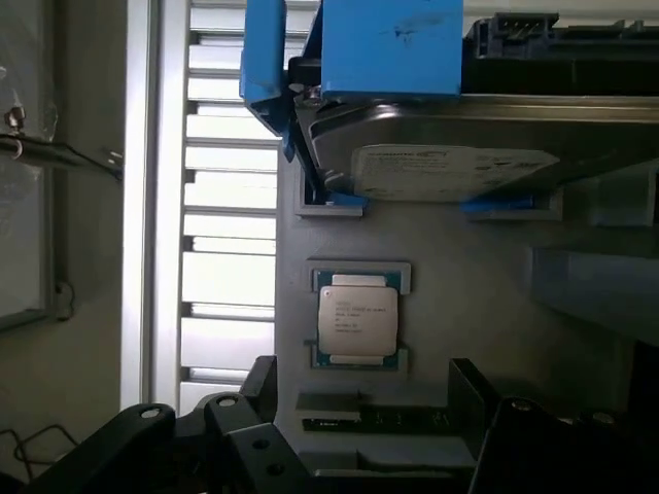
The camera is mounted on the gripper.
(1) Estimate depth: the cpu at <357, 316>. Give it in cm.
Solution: Roughly 21.8 centimetres from the viewpoint.
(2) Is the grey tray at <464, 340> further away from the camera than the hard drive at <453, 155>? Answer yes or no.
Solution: Yes.
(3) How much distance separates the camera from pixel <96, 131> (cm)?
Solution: Roughly 105.7 centimetres.
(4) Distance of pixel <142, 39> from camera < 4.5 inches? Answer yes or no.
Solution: No.
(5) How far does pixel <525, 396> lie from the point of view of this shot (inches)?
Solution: Around 9.0 inches.
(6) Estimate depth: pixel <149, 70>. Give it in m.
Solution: About 0.237 metres from the camera.
